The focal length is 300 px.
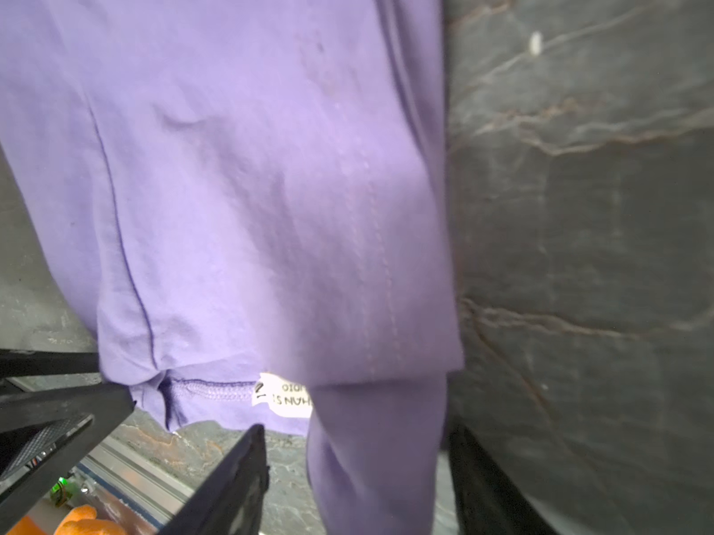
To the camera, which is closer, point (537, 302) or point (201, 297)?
point (537, 302)

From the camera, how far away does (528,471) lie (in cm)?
8.6

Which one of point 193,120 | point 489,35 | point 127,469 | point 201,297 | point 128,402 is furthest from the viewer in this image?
point 127,469

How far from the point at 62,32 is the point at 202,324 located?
104mm

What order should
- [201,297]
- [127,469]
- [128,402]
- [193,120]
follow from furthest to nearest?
[127,469] → [128,402] → [201,297] → [193,120]

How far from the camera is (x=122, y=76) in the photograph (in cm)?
9.7

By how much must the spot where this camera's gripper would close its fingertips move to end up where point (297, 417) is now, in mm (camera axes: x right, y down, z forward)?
(-22, 4, 23)

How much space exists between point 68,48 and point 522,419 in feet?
0.60

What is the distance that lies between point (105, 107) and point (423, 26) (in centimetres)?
10.9

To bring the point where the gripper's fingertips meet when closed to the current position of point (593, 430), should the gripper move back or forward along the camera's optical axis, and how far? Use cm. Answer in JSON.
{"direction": "back", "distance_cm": 1.9}

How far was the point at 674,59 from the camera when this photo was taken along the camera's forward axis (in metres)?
0.05

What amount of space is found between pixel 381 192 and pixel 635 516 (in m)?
0.10

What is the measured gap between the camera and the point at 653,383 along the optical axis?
2.64 inches

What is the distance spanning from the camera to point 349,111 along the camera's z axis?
71mm

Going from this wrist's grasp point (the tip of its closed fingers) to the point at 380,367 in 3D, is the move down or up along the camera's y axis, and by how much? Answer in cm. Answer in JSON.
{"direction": "up", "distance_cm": 2.4}

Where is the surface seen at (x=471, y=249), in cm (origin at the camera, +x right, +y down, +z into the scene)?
(2.9, -0.4, 7.7)

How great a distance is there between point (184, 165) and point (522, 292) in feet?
0.34

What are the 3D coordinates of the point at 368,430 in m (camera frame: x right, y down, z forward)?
(0.003, 0.043, 0.085)

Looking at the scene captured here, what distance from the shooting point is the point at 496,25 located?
0.206 ft

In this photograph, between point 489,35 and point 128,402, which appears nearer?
point 489,35

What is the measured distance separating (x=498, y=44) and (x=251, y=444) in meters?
0.11

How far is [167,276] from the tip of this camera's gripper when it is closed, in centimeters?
8.9

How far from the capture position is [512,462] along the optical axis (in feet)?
0.29

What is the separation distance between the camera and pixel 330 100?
72mm

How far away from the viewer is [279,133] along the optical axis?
0.258ft

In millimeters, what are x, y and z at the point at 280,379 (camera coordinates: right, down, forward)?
(-28, 38, 110)

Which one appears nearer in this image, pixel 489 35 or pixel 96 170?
pixel 489 35
